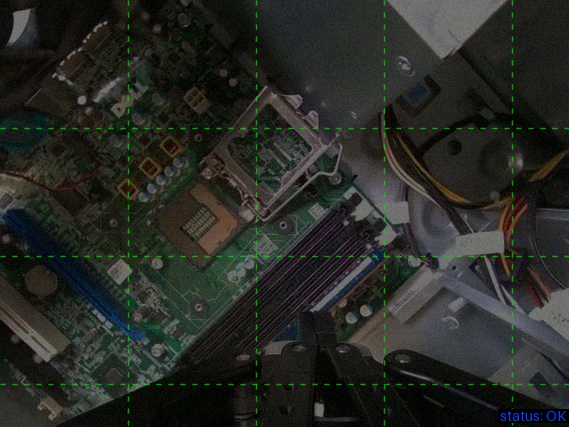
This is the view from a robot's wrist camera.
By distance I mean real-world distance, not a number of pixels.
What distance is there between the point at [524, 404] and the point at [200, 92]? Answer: About 20.5 centimeters, straight-line.
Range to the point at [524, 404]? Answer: The point at [524, 404] sits about 8.2 centimeters away.
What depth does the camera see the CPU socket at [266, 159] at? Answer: The depth is 21.8 centimeters.
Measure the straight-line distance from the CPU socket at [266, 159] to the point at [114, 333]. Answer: Around 14.8 centimeters, point to point.
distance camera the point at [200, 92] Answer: The point at [200, 92] sits about 21.0 centimeters away.
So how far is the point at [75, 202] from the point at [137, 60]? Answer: I'd say 9.5 centimeters.
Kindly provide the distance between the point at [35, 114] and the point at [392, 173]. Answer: About 22.0 centimeters.
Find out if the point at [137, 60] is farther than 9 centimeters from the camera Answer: Yep
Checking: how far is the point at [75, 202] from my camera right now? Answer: Around 21.6 centimeters.
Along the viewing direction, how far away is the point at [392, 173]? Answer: The depth is 22.8 centimeters.
